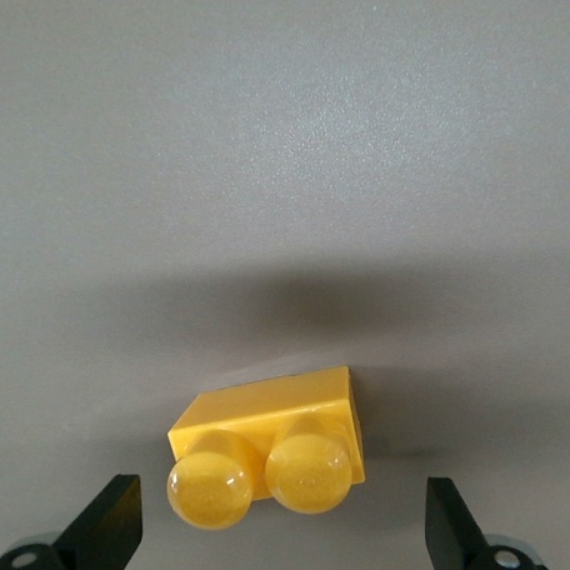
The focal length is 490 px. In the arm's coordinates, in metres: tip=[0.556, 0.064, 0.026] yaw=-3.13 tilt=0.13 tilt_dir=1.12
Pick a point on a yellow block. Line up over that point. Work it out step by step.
Yellow block: at (269, 431)
Where the gripper would land: (286, 488)
Offset right in the image ≈ -0.006 m
Offset up in the image ≈ 0.017 m
Image right, in the arm's axes = (cos(yaw), sin(yaw)) = (cos(-3.13), sin(-3.13)) = (-1.000, -0.012)
Image up, in the arm's axes = (-sin(yaw), cos(yaw)) = (0.012, -1.000)
Move = offset right · image right + offset up · image up = -0.006 · (-1.000, -0.012) + 0.017 · (0.012, -1.000) = (0.006, -0.017) m
New position = tip + move = (0.556, 0.064) + (0.006, -0.017) = (0.562, 0.047) m
Length of the move = √(0.006² + (-0.017)²) = 0.018 m
Lined up to begin with (within 0.02 m)? 0.018 < 0.02, so yes
